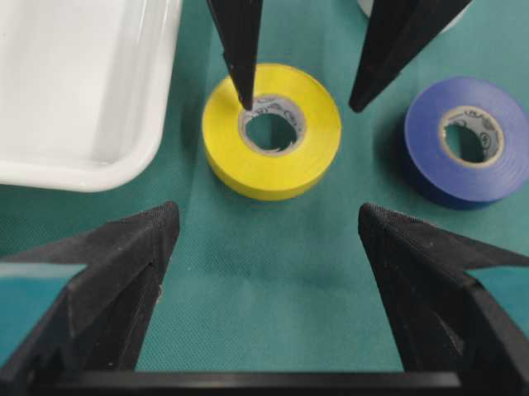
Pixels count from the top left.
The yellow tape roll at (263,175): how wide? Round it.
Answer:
7 cm
